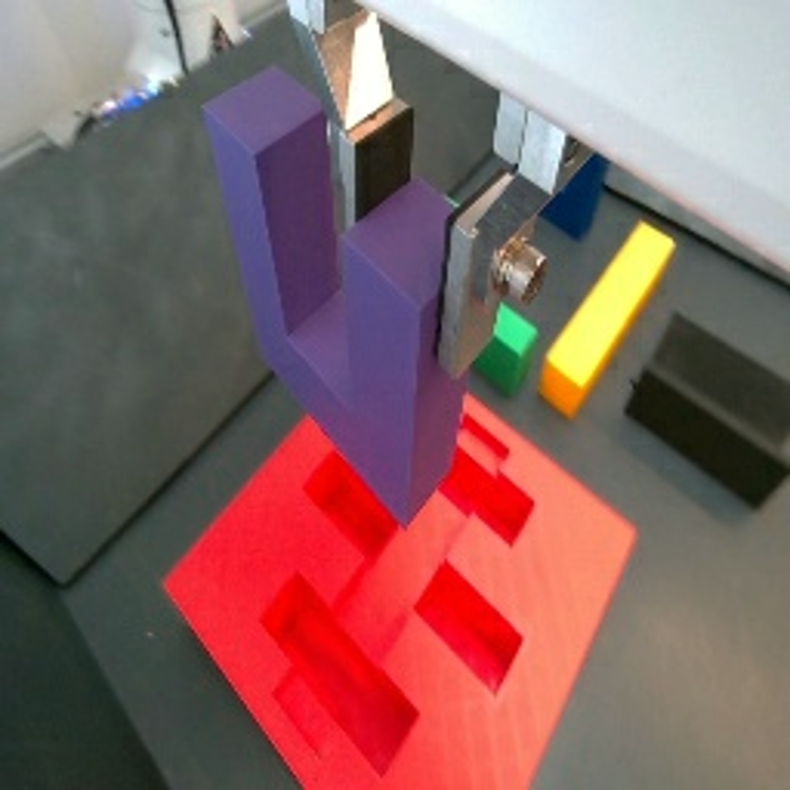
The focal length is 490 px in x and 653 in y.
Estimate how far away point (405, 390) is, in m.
0.15
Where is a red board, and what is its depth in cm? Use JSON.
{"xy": [541, 665], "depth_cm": 29.3}
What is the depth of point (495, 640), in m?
0.33
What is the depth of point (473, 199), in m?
0.12
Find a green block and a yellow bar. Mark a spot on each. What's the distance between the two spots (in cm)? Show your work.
Green block: at (510, 340), depth ≈ 42.8 cm
Yellow bar: at (609, 316), depth ≈ 45.1 cm
Difference in the image plane ≈ 10.1 cm
Depth difference = 45.1 − 42.8 = 2.3 cm
Total distance = √(difference in the image plane² + depth difference²) = √(10.1² + 2.3²) = 10.4 cm
